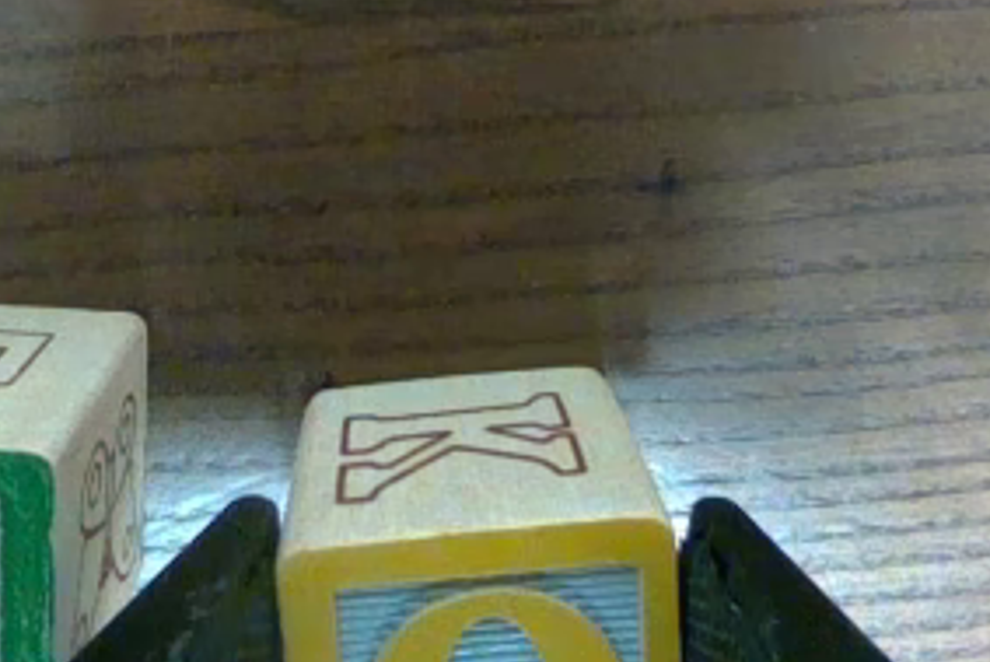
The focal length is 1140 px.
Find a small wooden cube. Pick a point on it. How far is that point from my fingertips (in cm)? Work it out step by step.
Where the fingertips would meet: pixel (458, 565), depth ≈ 9.5 cm
Small wooden cube: pixel (474, 565), depth ≈ 8.2 cm
Ahead = object depth − fingertip depth = 8.2 − 9.5 = -1.3 cm
Right of the fingertips ≈ 0.1 cm
Down from the fingertips ≈ -0.5 cm
Distance = √(ahead² + right² + down²) = √((-1.3)² + 0.1² + (-0.5)²) = 1.4 cm
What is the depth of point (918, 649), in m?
0.121
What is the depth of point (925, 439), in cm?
11.6
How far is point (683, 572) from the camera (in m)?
0.088
